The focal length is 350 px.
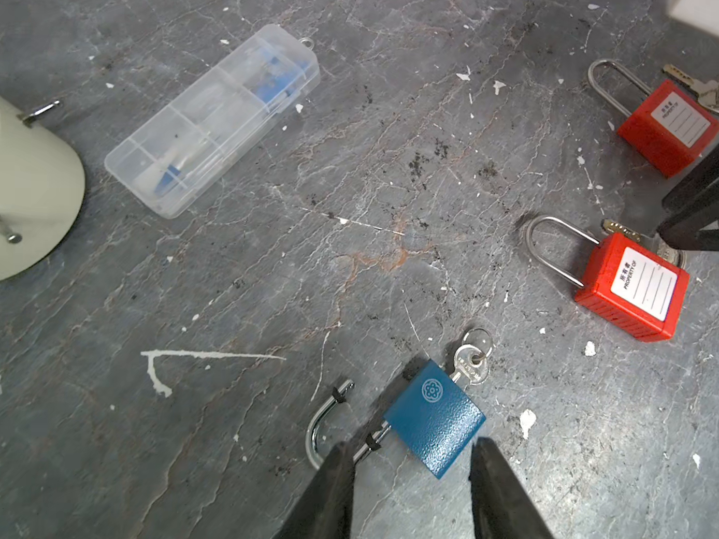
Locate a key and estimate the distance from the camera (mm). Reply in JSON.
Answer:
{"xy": [472, 367], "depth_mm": 170}

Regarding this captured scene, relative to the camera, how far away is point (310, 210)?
20.8 centimetres

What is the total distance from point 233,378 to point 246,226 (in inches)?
3.01

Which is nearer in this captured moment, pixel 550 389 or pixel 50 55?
pixel 550 389

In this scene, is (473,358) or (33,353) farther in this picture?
(33,353)

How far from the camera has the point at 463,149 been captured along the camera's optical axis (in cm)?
21.3

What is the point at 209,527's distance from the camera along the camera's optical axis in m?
0.168

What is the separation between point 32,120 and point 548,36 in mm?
310

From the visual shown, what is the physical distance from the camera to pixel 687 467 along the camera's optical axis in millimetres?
155

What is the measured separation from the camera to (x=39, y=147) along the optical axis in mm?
192

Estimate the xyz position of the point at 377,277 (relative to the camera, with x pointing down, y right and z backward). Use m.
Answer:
(0.004, 0.011, -0.194)

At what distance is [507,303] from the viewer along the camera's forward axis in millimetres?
185

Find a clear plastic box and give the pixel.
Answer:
(213,118)

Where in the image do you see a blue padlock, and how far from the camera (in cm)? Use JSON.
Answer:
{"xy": [434, 422], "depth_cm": 15.8}

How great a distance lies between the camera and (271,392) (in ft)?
0.596

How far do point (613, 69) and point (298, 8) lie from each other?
227mm

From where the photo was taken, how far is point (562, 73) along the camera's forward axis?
0.226 metres

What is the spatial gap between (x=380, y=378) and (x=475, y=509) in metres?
0.090

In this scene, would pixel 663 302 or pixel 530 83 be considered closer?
pixel 663 302

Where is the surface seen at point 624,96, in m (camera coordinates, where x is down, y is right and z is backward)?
(-0.114, 0.187, -0.218)
